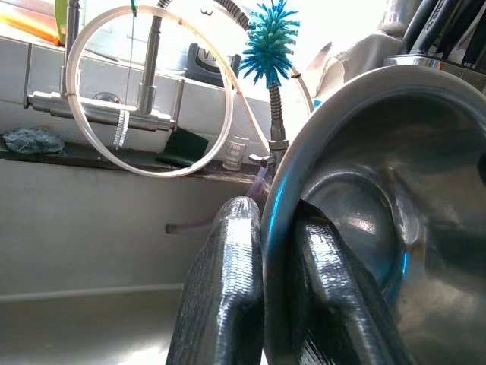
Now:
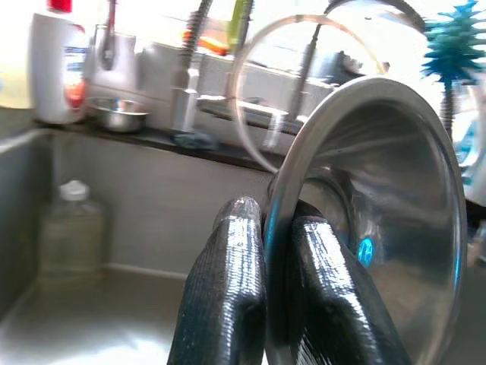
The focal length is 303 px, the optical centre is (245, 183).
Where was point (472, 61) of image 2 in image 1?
[283, 58]
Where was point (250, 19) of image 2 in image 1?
[79, 7]
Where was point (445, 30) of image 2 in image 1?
[259, 29]
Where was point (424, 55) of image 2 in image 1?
[243, 52]
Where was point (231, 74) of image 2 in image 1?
[66, 67]
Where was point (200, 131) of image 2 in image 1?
[40, 133]
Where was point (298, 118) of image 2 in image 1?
[151, 113]
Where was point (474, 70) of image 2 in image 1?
[286, 66]
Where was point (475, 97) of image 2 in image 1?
[302, 88]
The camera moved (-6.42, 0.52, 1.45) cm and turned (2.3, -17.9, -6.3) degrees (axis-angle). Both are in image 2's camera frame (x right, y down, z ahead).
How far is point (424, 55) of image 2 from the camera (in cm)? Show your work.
Same point in image 1: (243, 52)
Lens distortion: small
Without the rotation = (243, 52) rotated by (-2.3, 17.9, 6.3) degrees = (354, 65)
Disparity in x = 354 - 424 = -70 px
Pixels from centre = 354 - 245 = 109 px
Depth = (focal length · move right - pixels from centre · move ahead) / disparity = (303 · (-6.42) - 109 · 1.45) / (-70) = (-1945.26 - 158.05) / (-70) = -2103.31 / (-70) = 30.0 cm
